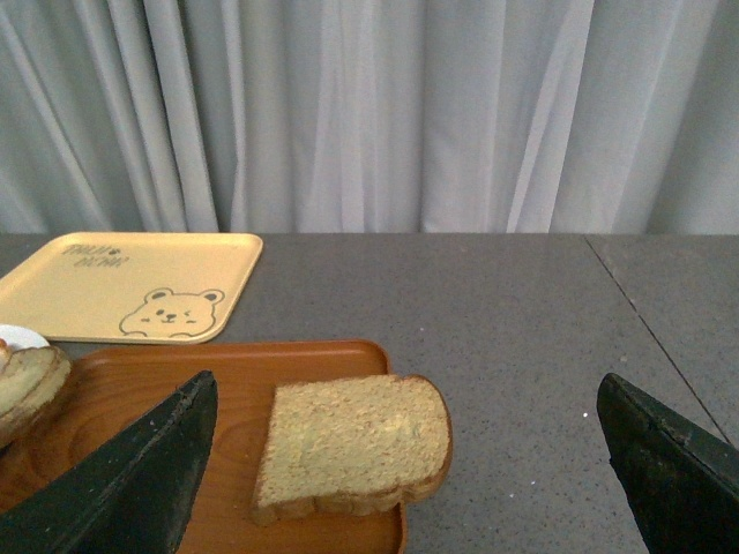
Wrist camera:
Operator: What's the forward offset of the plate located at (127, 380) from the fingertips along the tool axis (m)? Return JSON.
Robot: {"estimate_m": 0.253}
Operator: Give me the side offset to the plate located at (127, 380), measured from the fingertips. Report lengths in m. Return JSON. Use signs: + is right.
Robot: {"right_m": -0.239}
